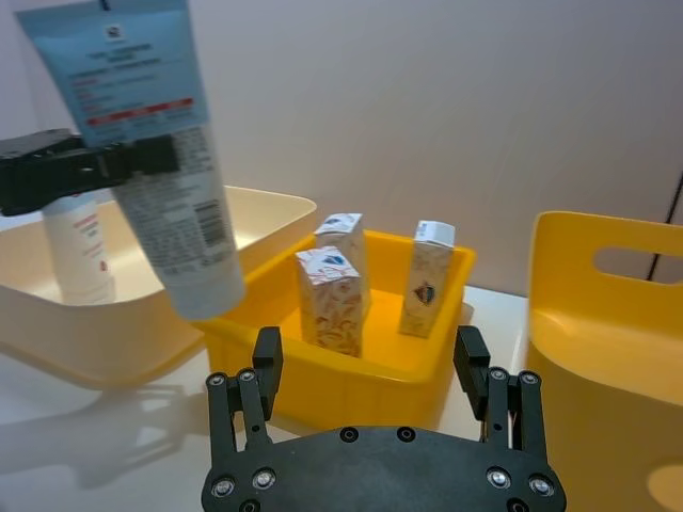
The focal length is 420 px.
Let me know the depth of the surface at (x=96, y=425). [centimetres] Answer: about 30.0 centimetres
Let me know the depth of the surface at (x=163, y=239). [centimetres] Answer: about 23.0 centimetres
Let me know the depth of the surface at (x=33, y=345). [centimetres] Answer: about 34.6 centimetres
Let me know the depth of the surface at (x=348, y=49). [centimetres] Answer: about 49.1 centimetres
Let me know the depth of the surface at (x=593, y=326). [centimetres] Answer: about 43.7 centimetres
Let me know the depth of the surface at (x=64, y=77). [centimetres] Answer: about 20.0 centimetres
